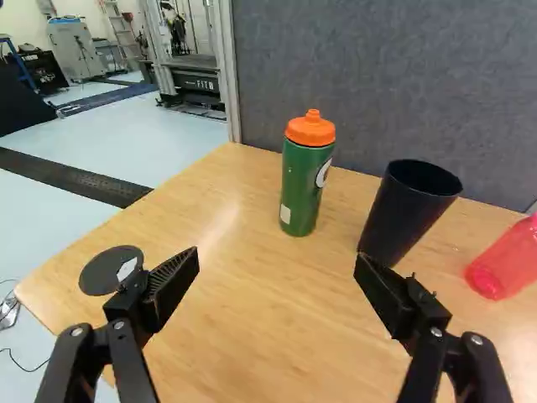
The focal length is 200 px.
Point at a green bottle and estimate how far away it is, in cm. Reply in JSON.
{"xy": [310, 134], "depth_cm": 26.2}
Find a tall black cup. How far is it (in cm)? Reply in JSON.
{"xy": [398, 222], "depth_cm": 27.0}
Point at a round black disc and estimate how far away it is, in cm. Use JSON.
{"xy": [99, 279], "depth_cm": 31.6}
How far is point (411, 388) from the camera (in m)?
0.079
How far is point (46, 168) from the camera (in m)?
1.866
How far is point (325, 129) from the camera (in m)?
0.266
